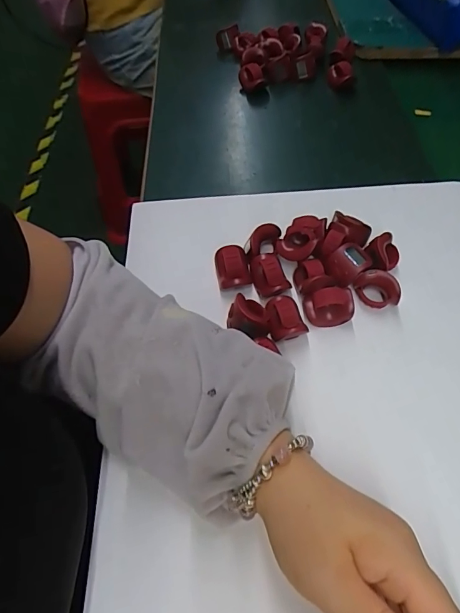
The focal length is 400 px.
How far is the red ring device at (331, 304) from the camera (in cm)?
34.3
